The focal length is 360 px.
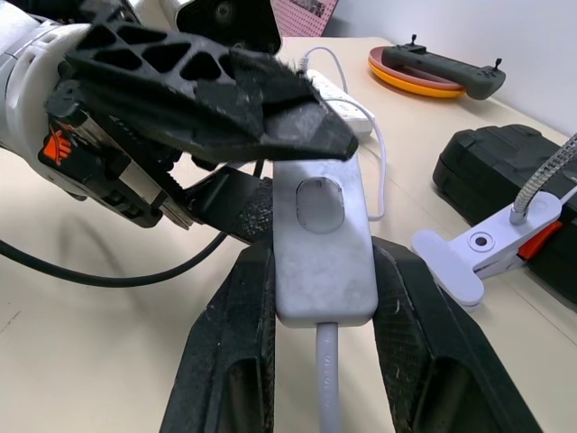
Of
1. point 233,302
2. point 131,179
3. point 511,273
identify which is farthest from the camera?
point 511,273

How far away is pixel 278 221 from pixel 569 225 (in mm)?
286

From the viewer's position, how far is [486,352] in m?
0.060

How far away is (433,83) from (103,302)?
590 mm

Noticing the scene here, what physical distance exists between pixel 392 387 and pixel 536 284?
12.25 inches

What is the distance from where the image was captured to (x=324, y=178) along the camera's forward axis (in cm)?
8.9

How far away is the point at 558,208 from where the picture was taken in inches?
10.45

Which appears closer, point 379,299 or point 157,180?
point 379,299

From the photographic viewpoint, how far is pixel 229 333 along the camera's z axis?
6.3cm

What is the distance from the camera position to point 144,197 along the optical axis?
0.428ft

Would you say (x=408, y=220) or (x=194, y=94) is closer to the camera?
(x=194, y=94)

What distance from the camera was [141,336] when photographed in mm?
218

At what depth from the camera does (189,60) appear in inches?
2.97

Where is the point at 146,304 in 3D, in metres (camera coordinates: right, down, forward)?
(-0.090, 0.058, 0.233)

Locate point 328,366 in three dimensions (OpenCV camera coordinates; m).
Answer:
(0.010, 0.033, 0.077)

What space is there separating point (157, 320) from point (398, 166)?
32.1 cm

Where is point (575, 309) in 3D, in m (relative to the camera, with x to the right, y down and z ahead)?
(0.245, 0.079, 0.295)

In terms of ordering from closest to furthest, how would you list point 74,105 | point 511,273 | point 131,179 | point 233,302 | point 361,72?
1. point 233,302
2. point 74,105
3. point 131,179
4. point 511,273
5. point 361,72

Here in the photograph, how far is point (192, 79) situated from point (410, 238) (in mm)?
291

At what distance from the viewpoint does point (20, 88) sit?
116 mm

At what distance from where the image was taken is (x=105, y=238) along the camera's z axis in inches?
10.57

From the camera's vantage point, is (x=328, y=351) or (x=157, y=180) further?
(x=157, y=180)

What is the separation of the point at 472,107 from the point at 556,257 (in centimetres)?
41.1
